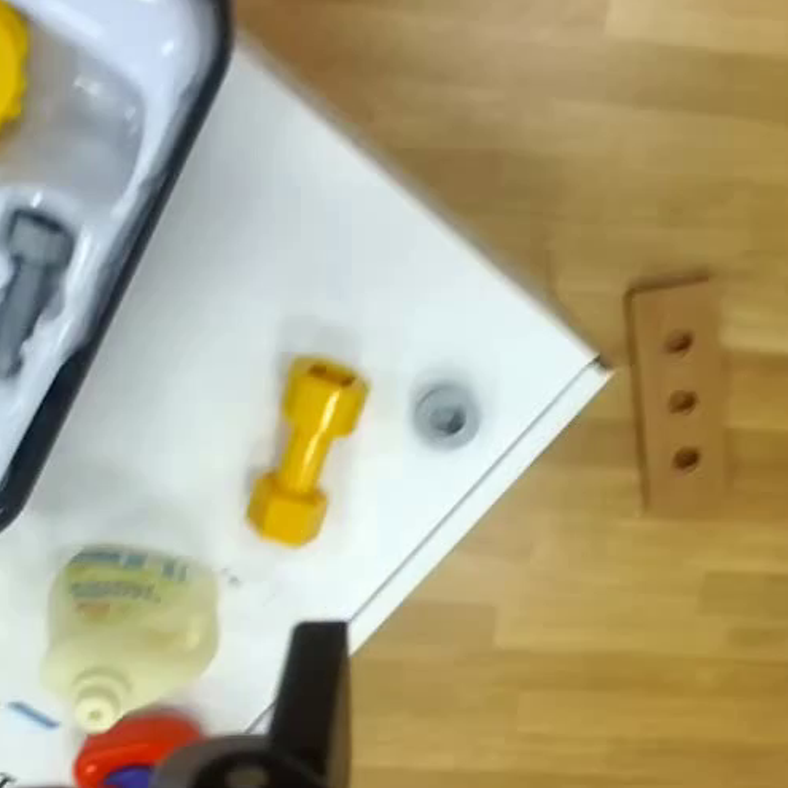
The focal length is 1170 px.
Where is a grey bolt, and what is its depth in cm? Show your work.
Pixel: (40, 241)
Opposite edges: (13, 376), (42, 212)
Size in pixels = sqrt((42 - 13)^2 + (376 - 212)^2) = 167 px
True size: about 5.2 cm
Distance = focal length * true size / size in pixels = 1170 * 5.2 / 167 = 36.4 cm
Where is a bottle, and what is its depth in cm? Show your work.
Pixel: (131, 594)
Opposite edges: (50, 632), (215, 649)
Size in pixels = sqrt((215 - 50)^2 + (649 - 632)^2) = 166 px
True size: about 5.5 cm
Distance = focal length * true size / size in pixels = 1170 * 5.5 / 166 = 38.8 cm
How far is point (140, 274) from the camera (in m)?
0.402
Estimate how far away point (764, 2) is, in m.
0.487
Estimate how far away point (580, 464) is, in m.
0.572
